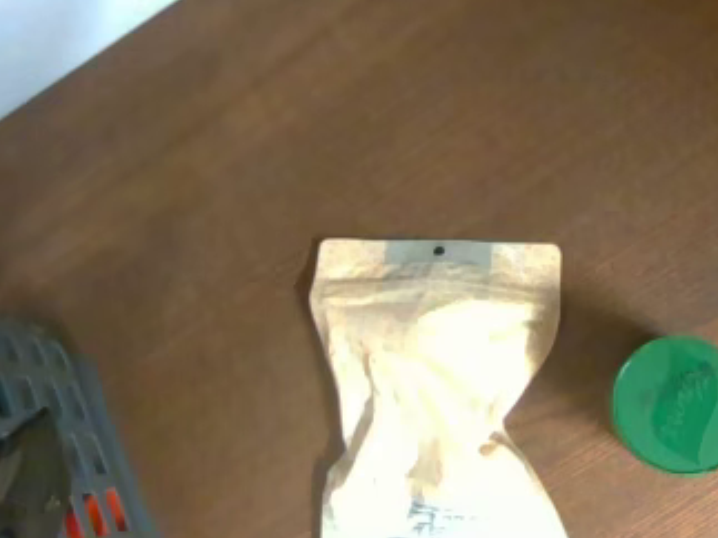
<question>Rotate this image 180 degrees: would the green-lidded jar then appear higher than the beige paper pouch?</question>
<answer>yes</answer>
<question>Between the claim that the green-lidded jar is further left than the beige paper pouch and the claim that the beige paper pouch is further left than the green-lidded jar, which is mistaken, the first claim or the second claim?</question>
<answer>the first claim</answer>
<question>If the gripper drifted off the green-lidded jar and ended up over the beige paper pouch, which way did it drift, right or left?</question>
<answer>left</answer>
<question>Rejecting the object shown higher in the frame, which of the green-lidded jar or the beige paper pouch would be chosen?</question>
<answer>the green-lidded jar</answer>
